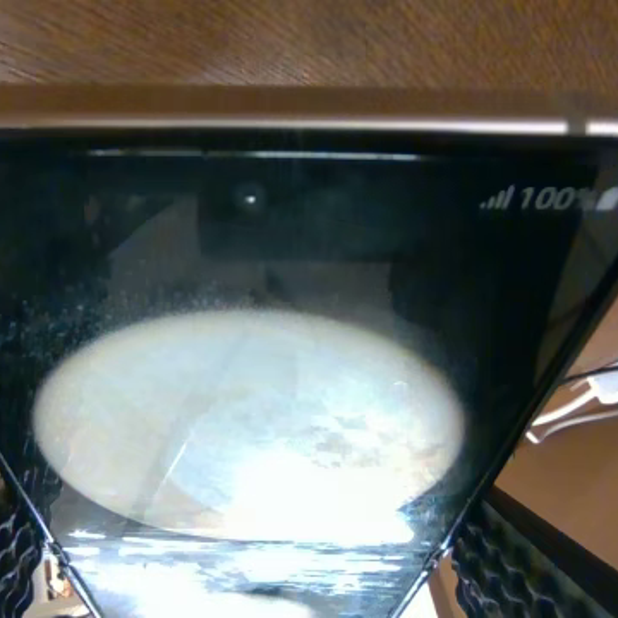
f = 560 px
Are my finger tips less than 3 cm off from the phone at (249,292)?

no

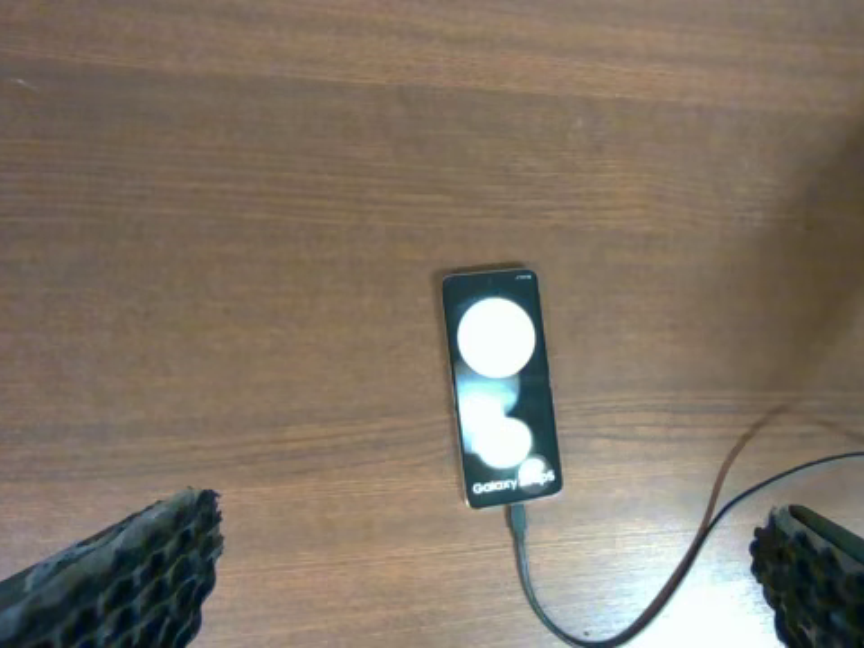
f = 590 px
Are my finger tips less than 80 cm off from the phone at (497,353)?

yes

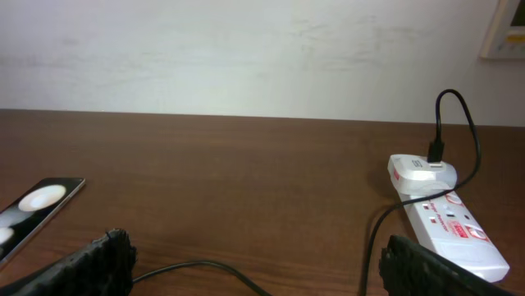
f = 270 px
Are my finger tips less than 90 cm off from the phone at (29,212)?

yes

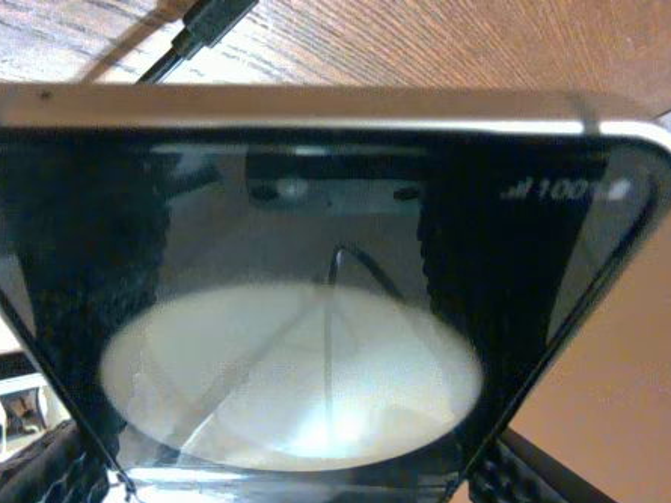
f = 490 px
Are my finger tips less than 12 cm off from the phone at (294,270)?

yes

